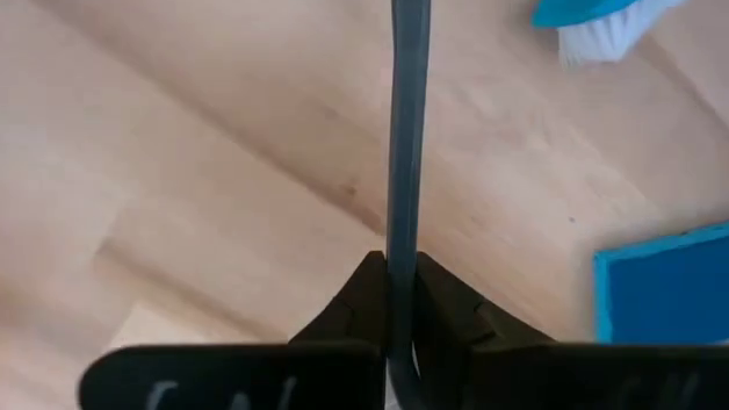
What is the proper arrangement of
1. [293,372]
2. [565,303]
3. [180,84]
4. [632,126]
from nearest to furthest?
[293,372]
[180,84]
[632,126]
[565,303]

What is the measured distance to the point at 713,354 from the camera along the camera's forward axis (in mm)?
34

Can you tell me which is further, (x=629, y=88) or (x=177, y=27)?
(x=629, y=88)

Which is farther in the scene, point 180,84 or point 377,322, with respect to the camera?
point 180,84

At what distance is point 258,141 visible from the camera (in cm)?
16.0

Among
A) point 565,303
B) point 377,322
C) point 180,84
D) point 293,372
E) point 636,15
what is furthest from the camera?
point 565,303

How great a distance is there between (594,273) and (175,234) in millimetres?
208

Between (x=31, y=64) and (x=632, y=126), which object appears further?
(x=632, y=126)

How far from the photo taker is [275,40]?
0.486 ft

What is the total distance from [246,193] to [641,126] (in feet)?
0.60

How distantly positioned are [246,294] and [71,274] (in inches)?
3.13

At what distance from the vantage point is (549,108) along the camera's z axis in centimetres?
16.5

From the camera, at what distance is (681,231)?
0.19m

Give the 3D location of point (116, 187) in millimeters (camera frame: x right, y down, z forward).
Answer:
(-107, -8, 161)

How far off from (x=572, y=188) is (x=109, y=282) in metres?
0.22

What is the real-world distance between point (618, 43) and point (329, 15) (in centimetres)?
10.7

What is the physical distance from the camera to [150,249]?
171mm

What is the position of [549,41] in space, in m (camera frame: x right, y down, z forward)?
(0.078, -0.069, 0.156)

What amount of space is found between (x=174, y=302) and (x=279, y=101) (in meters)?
0.11

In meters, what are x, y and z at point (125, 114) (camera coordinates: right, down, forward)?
(-0.097, -0.037, 0.152)

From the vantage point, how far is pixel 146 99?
151 millimetres

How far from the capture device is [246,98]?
154 mm

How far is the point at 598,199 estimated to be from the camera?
0.18 metres
